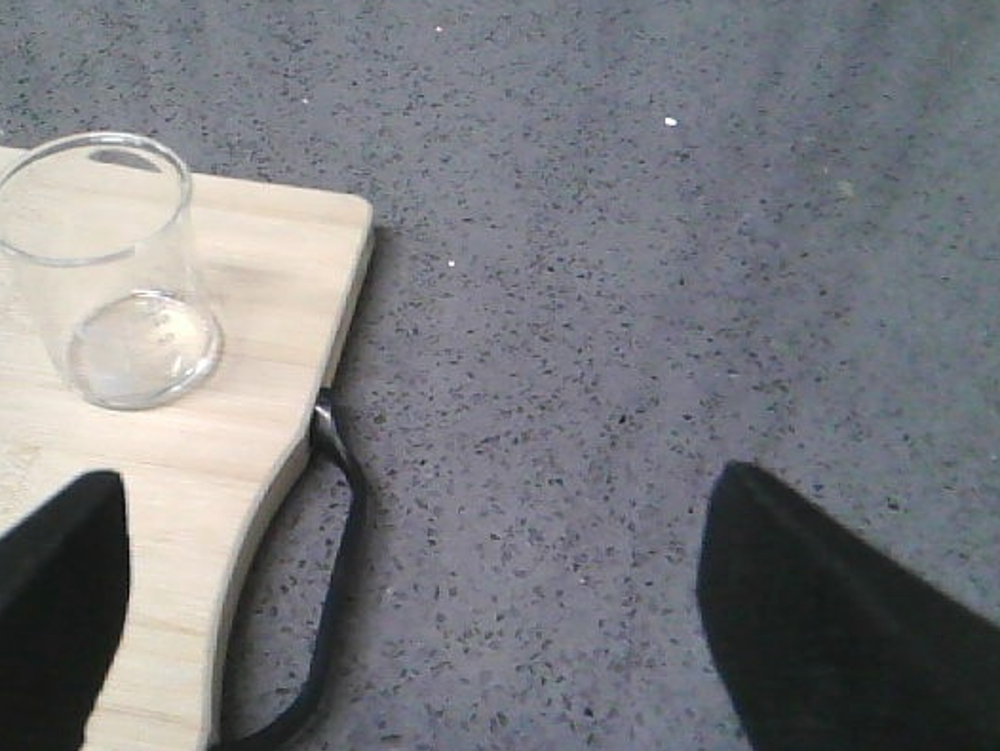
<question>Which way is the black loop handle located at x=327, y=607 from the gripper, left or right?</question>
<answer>Left</answer>
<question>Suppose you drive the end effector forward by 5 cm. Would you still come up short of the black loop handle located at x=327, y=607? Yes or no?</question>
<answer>Yes</answer>
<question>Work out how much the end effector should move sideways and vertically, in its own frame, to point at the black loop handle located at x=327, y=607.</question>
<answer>2.4 cm left / 8.2 cm down</answer>
